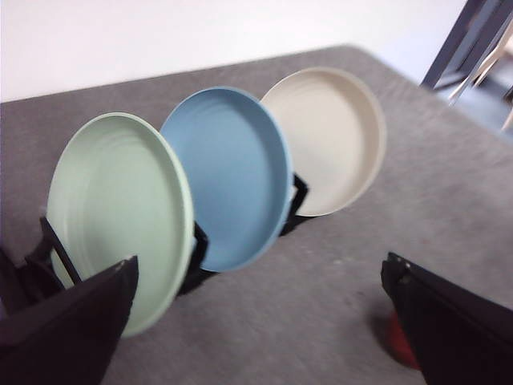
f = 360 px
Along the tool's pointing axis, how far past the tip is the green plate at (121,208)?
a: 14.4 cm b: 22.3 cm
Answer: b
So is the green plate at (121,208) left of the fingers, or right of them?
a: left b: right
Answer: a
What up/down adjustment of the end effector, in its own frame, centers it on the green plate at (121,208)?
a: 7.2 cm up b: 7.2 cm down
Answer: b
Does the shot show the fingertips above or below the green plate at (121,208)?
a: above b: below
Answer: b
